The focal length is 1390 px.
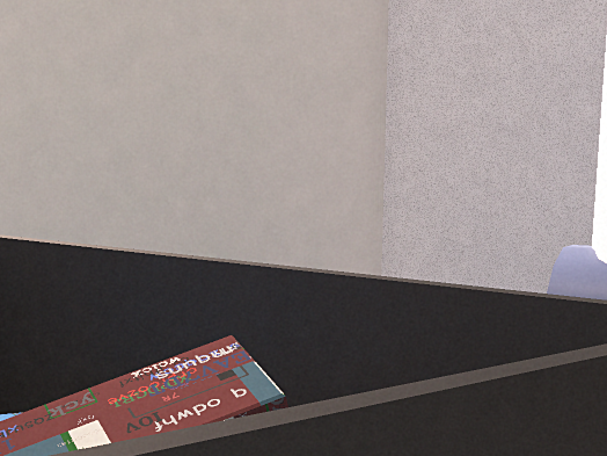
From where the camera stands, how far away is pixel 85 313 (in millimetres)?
625

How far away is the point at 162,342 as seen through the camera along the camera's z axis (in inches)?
23.31

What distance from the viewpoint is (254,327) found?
55.6cm

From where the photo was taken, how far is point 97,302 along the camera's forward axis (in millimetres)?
619

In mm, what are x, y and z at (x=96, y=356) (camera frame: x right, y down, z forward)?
(-93, 58, 621)

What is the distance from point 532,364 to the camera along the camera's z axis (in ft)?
1.085

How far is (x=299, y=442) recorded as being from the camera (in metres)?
0.262

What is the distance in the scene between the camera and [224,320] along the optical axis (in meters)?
0.567

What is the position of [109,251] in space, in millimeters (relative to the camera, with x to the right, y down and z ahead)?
(-86, 10, 612)

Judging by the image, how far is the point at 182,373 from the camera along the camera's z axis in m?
0.413

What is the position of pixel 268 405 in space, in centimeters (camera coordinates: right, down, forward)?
(-1.0, 5.0, 39.0)

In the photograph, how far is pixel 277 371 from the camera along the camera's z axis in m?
0.549
